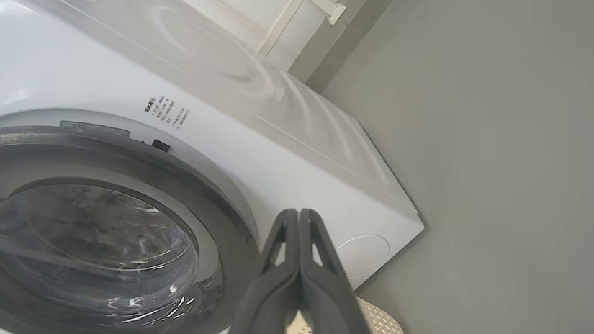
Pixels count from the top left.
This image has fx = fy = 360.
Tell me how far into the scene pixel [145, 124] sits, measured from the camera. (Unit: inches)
17.2in
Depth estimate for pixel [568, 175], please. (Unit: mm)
485mm
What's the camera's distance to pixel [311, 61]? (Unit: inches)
51.8in
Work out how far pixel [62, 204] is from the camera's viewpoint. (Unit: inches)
18.0in
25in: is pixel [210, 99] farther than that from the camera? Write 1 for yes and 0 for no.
0
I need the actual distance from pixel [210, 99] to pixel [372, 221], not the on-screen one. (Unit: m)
0.317m
